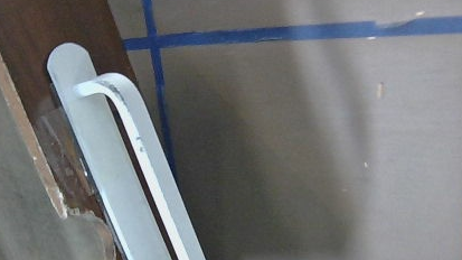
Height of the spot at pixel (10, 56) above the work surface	0.180m
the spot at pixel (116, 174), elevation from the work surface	0.153m
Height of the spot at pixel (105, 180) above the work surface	0.161m
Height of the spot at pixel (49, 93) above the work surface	0.167m
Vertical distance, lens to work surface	0.334m
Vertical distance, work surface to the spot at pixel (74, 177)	0.174m
